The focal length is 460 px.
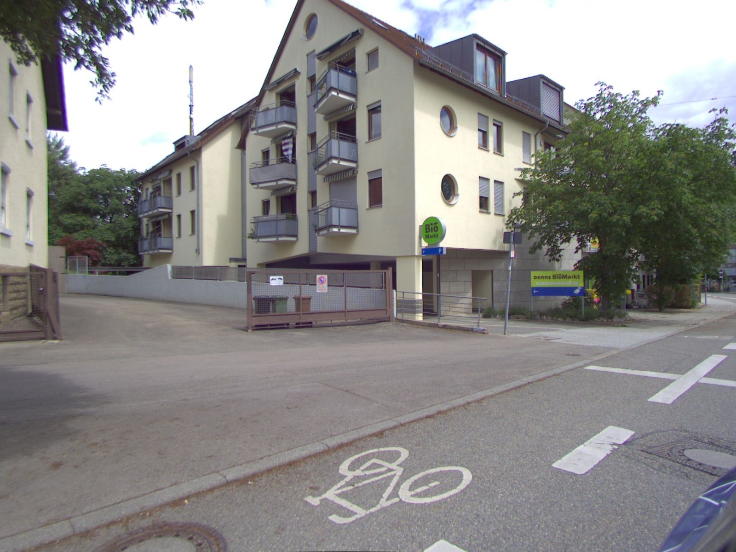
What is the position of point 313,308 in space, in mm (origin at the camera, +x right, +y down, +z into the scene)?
(-1985, 1147, 16433)

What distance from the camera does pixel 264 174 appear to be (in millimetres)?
23133

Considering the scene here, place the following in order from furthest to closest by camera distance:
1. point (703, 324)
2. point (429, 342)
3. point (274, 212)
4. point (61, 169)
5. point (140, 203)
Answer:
1. point (61, 169)
2. point (140, 203)
3. point (274, 212)
4. point (703, 324)
5. point (429, 342)

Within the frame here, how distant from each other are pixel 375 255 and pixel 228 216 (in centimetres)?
1142

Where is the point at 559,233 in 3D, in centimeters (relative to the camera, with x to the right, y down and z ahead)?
(978, -208, 2390)

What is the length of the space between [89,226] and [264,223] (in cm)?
1866

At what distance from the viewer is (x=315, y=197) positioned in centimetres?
2295

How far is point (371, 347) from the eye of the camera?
33.5 feet

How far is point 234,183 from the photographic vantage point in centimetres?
2926

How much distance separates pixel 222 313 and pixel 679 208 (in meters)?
16.7

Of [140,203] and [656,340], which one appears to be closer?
[656,340]

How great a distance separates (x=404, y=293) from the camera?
18049 millimetres

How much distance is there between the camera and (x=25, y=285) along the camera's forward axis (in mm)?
13398

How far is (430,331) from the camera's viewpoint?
1307cm

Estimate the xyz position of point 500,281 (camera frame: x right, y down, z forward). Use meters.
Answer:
(6.27, 0.25, 22.07)

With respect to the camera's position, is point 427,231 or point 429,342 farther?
point 427,231

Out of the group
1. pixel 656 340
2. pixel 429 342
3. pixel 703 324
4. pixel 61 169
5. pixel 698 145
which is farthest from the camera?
pixel 61 169

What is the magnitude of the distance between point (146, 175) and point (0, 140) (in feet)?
85.9

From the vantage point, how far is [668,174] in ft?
57.3

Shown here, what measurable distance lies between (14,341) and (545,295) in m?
21.5

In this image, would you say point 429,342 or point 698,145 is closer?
point 429,342

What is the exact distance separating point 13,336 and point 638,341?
14.9 m

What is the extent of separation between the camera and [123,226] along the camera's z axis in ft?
111
